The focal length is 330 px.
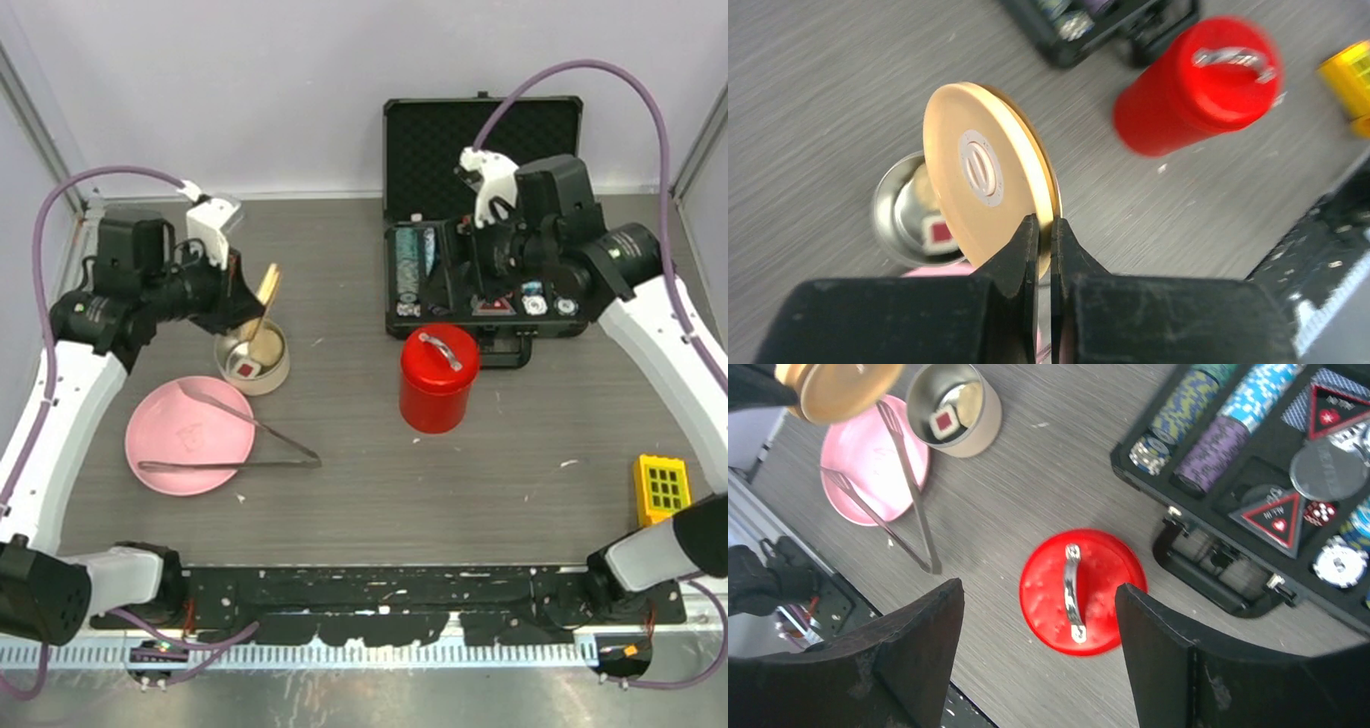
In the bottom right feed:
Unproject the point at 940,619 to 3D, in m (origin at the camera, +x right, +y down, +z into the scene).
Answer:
(-0.037, 0.025, 0.116)

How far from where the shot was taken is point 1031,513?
44.8cm

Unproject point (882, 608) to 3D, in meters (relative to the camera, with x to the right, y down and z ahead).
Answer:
(-0.257, 0.093, 0.517)

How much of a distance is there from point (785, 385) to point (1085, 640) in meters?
0.28

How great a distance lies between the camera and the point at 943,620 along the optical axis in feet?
0.40

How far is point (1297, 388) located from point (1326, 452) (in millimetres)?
69

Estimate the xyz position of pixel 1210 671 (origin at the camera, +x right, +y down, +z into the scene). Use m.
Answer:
(0.033, 0.025, 0.066)

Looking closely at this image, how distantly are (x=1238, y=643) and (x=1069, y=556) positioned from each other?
0.19m

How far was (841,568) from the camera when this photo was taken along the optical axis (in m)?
0.54

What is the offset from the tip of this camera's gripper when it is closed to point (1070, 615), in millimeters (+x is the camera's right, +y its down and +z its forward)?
(23, 33, 105)

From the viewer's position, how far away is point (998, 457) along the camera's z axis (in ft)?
1.52

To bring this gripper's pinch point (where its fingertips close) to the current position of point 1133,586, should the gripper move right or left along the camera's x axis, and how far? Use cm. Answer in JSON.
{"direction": "right", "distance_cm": 3.9}

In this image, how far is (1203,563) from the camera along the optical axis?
37.7 centimetres

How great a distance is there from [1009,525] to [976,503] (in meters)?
0.06

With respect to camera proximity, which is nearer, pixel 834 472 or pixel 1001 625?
pixel 1001 625

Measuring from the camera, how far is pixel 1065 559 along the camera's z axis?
270 millimetres

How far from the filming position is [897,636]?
0.09 metres

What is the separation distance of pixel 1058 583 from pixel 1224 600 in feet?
0.68

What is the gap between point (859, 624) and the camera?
0.53m

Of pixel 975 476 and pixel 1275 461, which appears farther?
pixel 975 476

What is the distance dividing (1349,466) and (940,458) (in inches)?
18.85

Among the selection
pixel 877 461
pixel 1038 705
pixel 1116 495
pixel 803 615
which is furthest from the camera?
pixel 803 615

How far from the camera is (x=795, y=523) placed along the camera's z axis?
1.878 feet

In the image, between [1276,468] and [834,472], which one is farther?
[834,472]

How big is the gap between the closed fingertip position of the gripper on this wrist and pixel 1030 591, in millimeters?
132

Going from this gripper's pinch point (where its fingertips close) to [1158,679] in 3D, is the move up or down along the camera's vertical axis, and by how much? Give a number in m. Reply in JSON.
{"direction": "down", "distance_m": 0.020}

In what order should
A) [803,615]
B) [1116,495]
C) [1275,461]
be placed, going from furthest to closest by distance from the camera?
[803,615] > [1116,495] > [1275,461]
